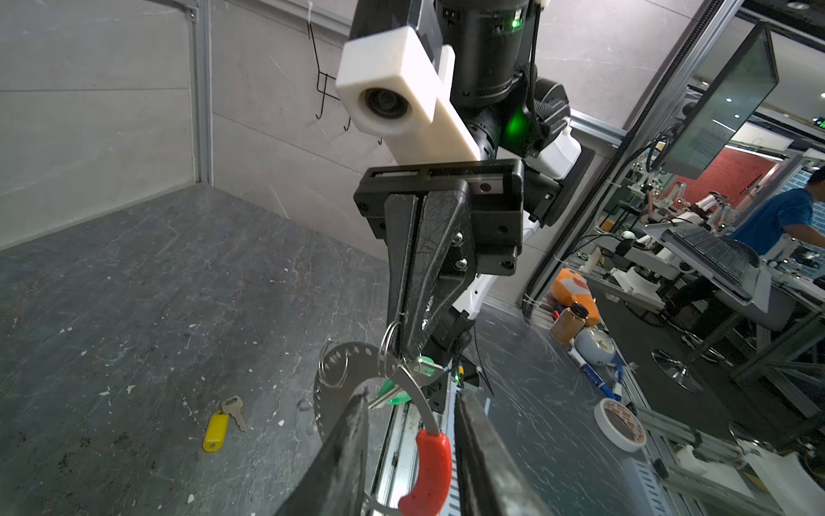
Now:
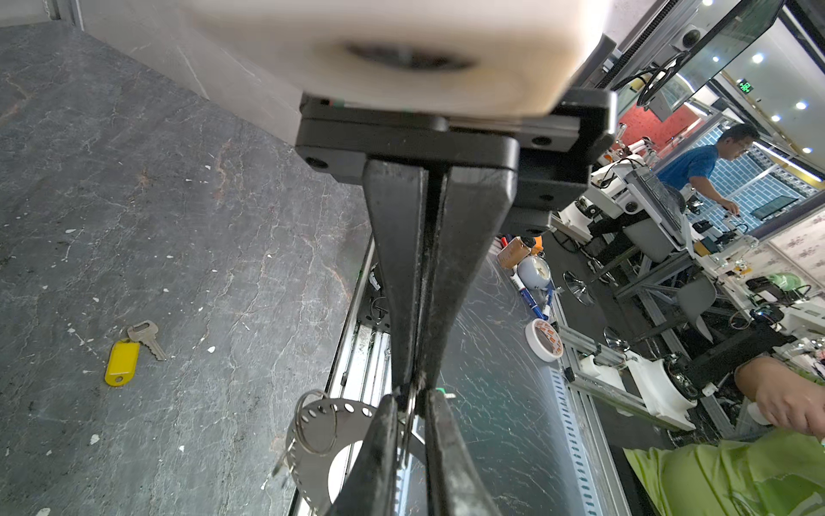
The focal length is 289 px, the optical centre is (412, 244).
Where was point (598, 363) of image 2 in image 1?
[704, 457]
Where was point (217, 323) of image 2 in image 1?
[286, 399]
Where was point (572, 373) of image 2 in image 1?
[664, 467]
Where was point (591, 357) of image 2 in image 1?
[689, 449]
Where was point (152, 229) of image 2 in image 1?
[244, 321]
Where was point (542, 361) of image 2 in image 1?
[622, 451]
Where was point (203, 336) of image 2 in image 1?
[275, 411]
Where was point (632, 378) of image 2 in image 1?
[760, 480]
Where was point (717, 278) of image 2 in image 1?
out of view
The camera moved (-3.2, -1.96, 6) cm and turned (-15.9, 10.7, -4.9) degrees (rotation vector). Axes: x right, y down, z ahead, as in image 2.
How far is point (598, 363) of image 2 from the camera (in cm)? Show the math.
Match in image 1: (704, 457)
Lens distortion: small, but non-square pixels can throw off triangulation
Estimated depth ≈ 76.8 cm
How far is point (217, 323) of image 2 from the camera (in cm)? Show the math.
Match in image 1: (286, 399)
Lens distortion: small, but non-square pixels can throw off triangulation
Estimated depth ≈ 38.2 cm
